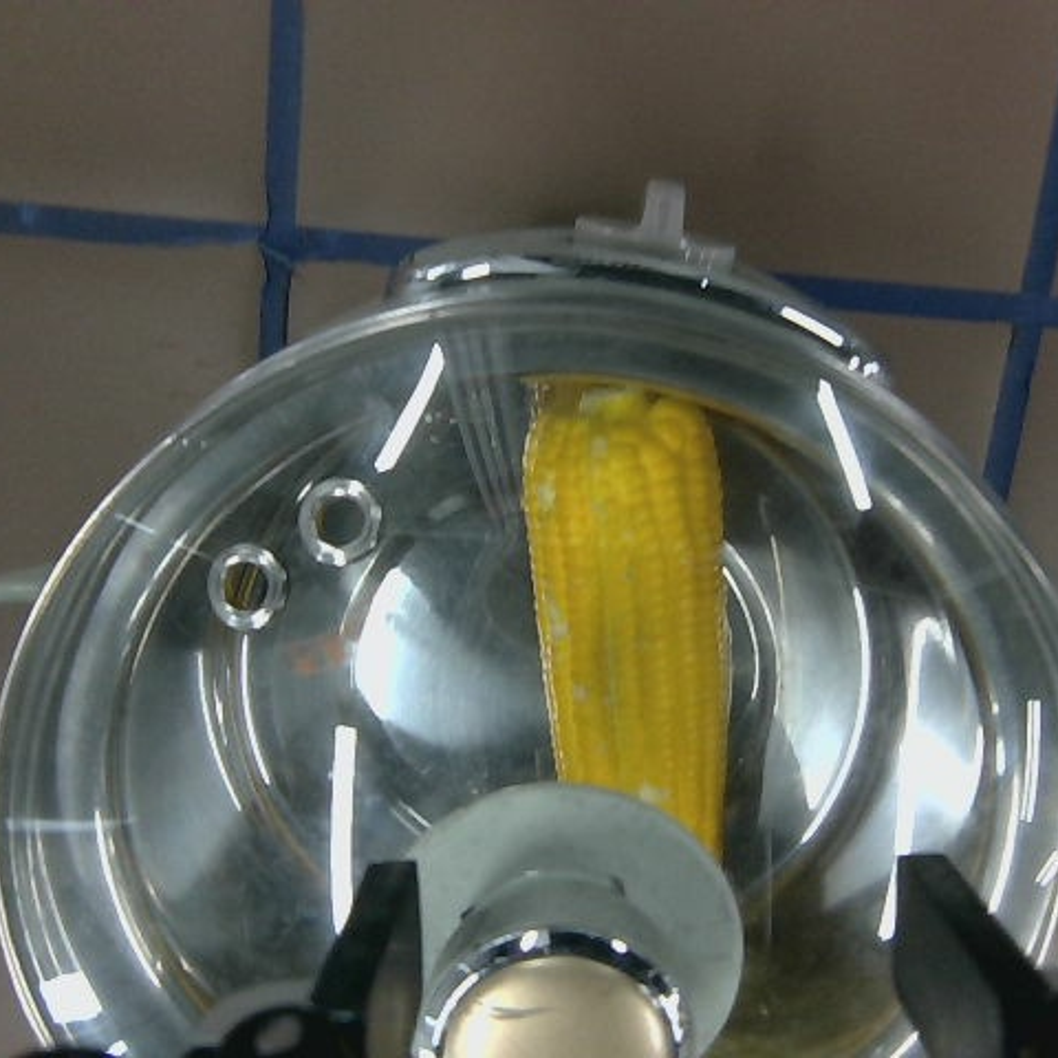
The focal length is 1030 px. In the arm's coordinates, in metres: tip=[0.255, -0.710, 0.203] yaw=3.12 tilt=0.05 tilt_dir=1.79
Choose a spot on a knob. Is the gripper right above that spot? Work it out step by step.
Knob: pixel (563, 984)
Spot straight below the gripper: (640, 820)
Gap right in the image ≈ -0.015 m
Gap up in the image ≈ -0.016 m
Image right, in the arm's axes = (cos(yaw), sin(yaw)) = (cos(3.12), sin(3.12)) = (-1.000, 0.022)
Image up, in the arm's axes = (-sin(yaw), cos(yaw)) = (-0.022, -1.000)
Move = gap right × image right + gap up × image up = -0.015 × (-1.000, 0.022) + (-0.016) × (-0.022, -1.000) = (0.015, 0.016) m
New position = tip + move = (0.255, -0.710) + (0.015, 0.016) = (0.270, -0.694) m
Distance to move = √(0.015² + 0.016²) = 0.022 m
Lined up (within 0.02 m)? 0.022 ≥ 0.02, so no
